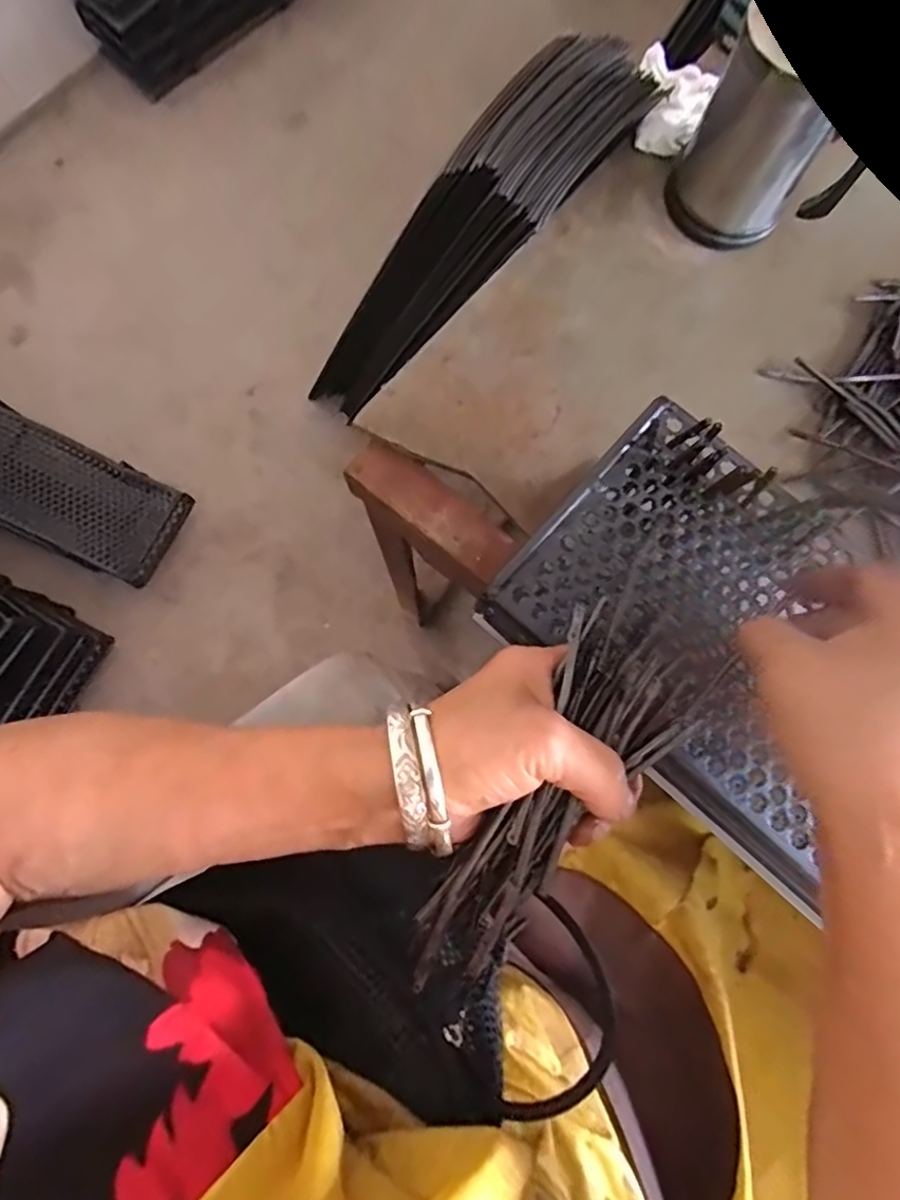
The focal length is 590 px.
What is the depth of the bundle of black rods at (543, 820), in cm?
24.7
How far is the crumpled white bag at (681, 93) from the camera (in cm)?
42.9
